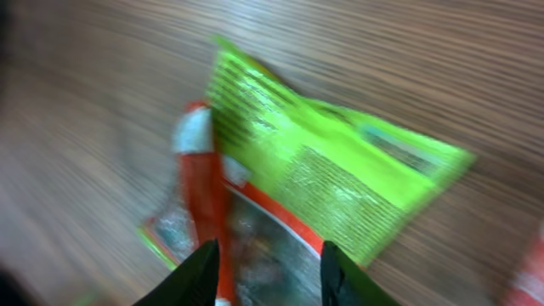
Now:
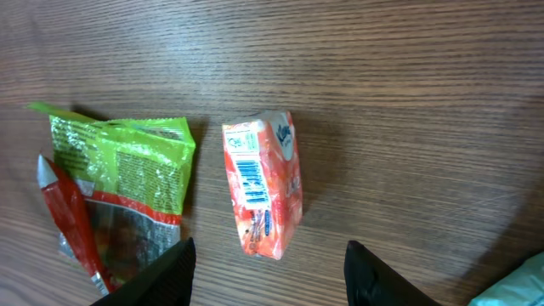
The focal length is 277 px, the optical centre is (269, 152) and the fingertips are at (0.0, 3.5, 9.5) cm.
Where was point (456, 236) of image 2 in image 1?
out of view
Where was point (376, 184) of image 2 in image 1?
out of view
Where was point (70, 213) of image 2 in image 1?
[208, 200]
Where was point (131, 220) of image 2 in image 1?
[276, 236]
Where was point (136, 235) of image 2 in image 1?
[273, 257]
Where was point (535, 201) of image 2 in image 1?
out of view
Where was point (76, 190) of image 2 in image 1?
[218, 170]
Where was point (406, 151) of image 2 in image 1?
out of view
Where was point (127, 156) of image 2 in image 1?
[317, 157]
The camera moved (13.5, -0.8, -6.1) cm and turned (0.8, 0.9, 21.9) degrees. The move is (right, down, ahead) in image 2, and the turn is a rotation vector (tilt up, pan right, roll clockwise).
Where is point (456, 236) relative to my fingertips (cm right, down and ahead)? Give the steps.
Match in image 1: out of view, so can't triangulate
Depth ≈ 15.7 cm
Right of the camera ≈ 10.7 cm
Down from the camera ≈ 4.9 cm
From the fingertips = (right, down, depth) - fingertips = (10.7, 4.9, 15.7) - (0.0, 3.5, 9.5) = (10.7, 1.4, 6.2) cm
Would the fingertips close on that exact spot? no
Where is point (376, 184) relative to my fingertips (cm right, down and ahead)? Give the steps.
Match in image 1: out of view, so can't triangulate
Depth ≈ 16.6 cm
Right of the camera = (x - centre x) · depth / focal length = (376 - 269) · 16.6 / 277 = 6.4 cm
Down from the camera = (y - centre y) · depth / focal length = (184 - 152) · 16.6 / 277 = 1.9 cm
From the fingertips = (right, down, depth) - fingertips = (6.4, 1.9, 16.6) - (0.0, 3.5, 9.5) = (6.4, -1.6, 7.1) cm
Would the fingertips close on that exact spot? no
